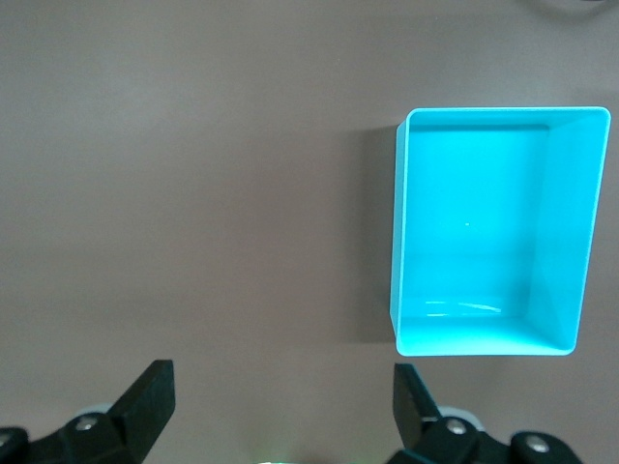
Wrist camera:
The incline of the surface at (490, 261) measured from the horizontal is 1 deg.
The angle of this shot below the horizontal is 78 deg.
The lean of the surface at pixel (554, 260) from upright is 4 deg.
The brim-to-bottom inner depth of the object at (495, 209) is 96 mm.
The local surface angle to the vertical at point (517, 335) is 0 deg.
